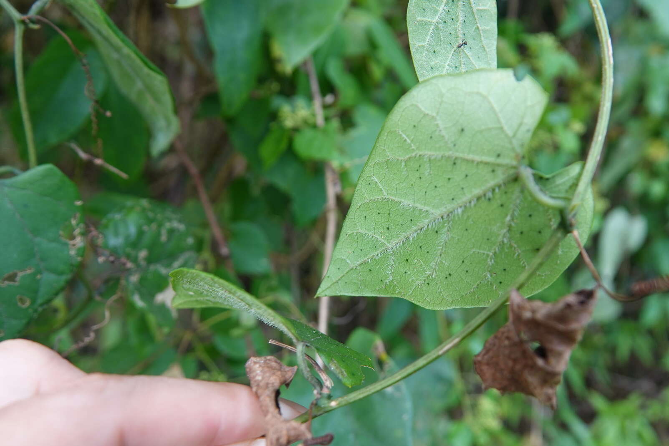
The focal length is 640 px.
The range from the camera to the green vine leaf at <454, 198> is one hundred thirty millimetres.
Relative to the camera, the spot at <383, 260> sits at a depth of one hundred thirty-two millimetres.
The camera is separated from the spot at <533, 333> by one hundred sixteen millimetres.
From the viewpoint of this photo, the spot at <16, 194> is one hundred sixty-eight millimetres away.
